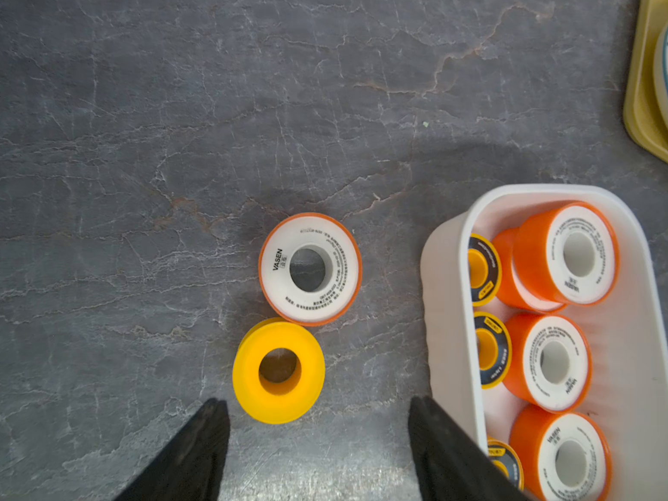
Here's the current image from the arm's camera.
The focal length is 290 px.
To be centred horizontally in the shot, must the yellow black-faced spool @ 482,256 move to the right or to the left? Answer: Left
In camera-relative terms, what left/right, up/down and forward/back movement carries the orange spool @ 565,247 to the position of the yellow black-faced spool @ 482,256? No need to be exact. Answer: Left 59 millimetres, down 7 millimetres, forward 10 millimetres
Quick check: is the orange spool @ 565,247 less than 51 millimetres wide? Answer: No
